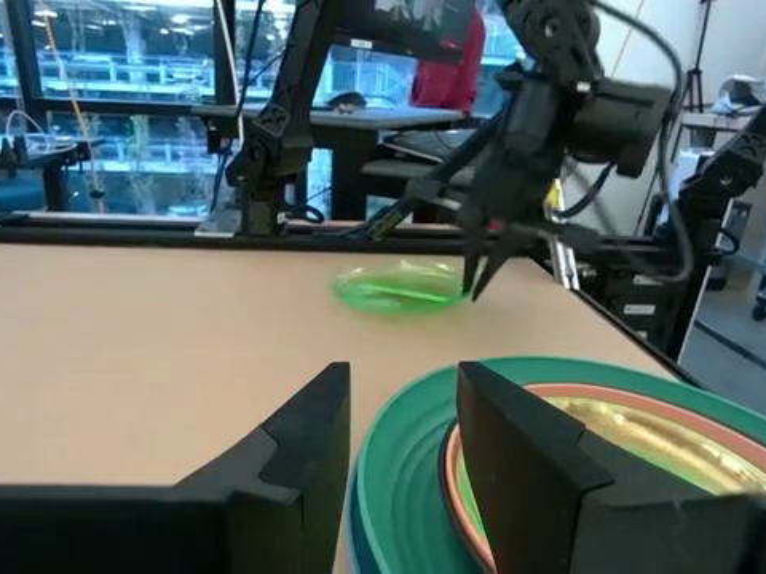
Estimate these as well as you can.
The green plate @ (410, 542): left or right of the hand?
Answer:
Right
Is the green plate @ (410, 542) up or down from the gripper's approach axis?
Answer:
Down
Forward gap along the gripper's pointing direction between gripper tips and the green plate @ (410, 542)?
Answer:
7.8 centimetres
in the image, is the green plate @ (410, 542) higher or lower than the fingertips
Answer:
Lower
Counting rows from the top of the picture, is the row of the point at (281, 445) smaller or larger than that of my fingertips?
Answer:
Larger
